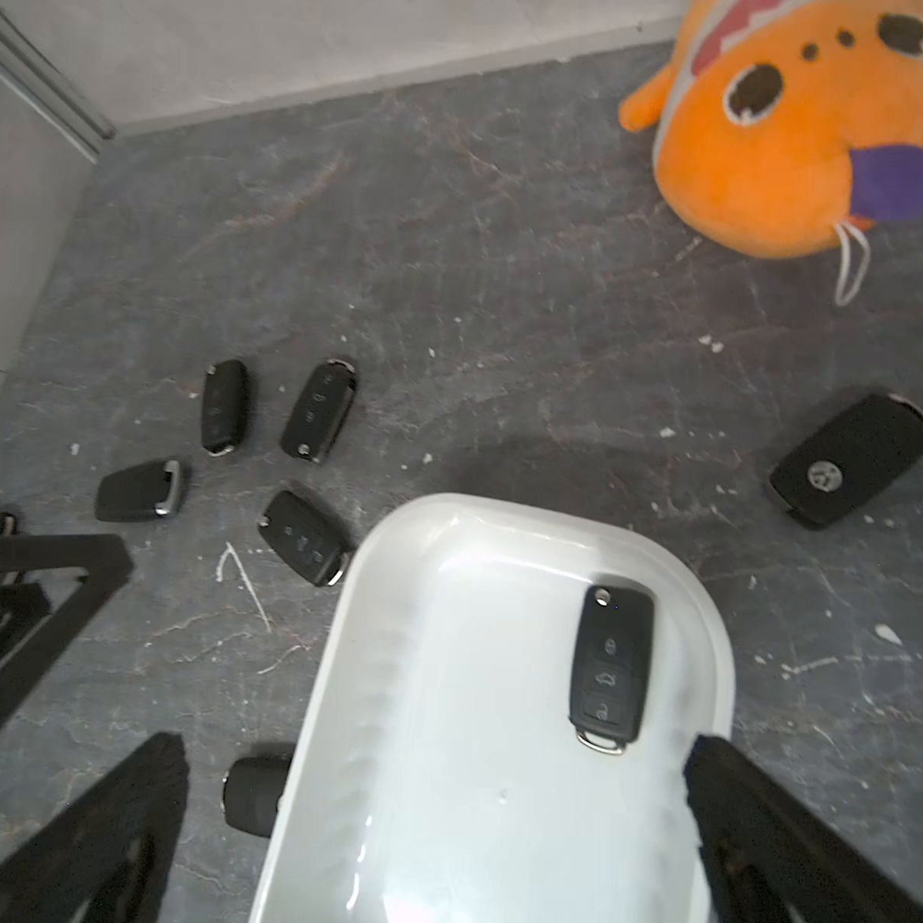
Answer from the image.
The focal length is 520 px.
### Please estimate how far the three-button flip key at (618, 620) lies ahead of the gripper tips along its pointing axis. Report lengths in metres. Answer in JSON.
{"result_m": 0.123}

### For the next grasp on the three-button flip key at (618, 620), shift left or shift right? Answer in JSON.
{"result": "right"}

